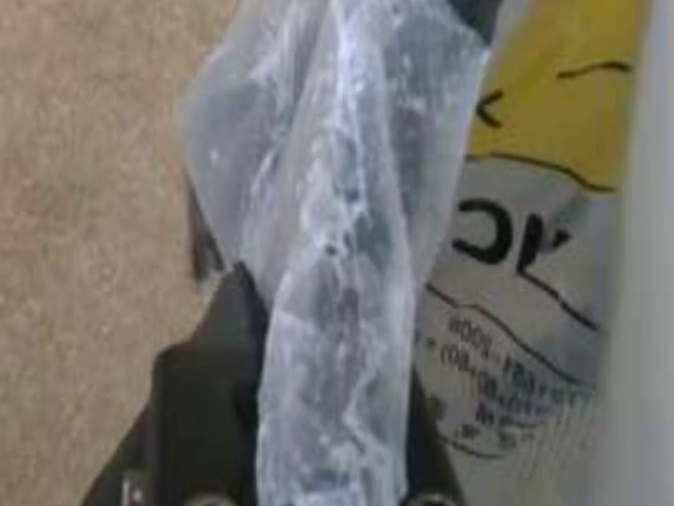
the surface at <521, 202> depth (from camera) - 218 mm.
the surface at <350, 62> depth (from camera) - 110 mm.
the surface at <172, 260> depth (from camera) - 491 mm.
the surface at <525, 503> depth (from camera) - 259 mm.
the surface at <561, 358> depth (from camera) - 236 mm.
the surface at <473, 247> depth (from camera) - 230 mm.
